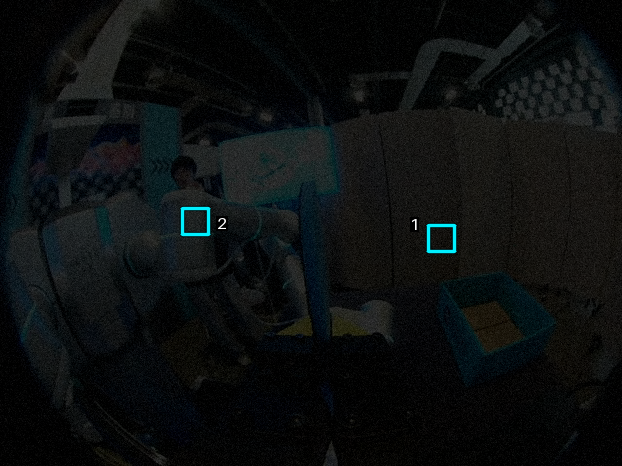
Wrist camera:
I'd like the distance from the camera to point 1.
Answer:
Approx. 1.65 m.
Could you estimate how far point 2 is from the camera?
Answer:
Approx. 0.33 m.
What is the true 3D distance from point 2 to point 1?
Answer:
Approx. 1.86 m.
